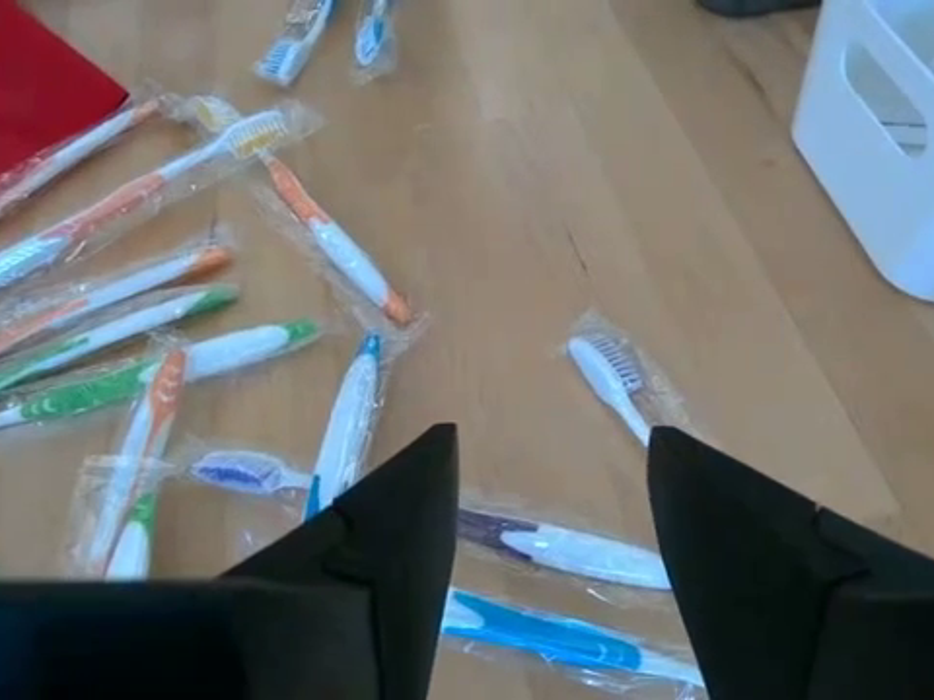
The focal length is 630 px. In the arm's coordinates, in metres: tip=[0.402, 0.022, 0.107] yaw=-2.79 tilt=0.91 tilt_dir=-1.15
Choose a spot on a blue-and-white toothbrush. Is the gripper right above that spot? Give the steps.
Blue-and-white toothbrush: pixel (578, 644)
Where the gripper would land: (564, 589)
Offset right in the image ≈ 0.004 m
Offset up in the image ≈ -0.018 m
Image right, in the arm's axes = (cos(yaw), sin(yaw)) = (cos(-2.79), sin(-2.79)) = (-0.939, -0.344)
Image up, in the arm's axes = (-sin(yaw), cos(yaw)) = (0.344, -0.939)
Move = offset right × image right + offset up × image up = 0.004 × (-0.939, -0.344) + (-0.018) × (0.344, -0.939) = (-0.010, 0.016) m
New position = tip + move = (0.402, 0.022) + (-0.010, 0.016) = (0.392, 0.038) m
Distance to move = √((-0.010)² + 0.016²) = 0.019 m
Lined up (within 0.02 m)? 0.019 < 0.02, so yes
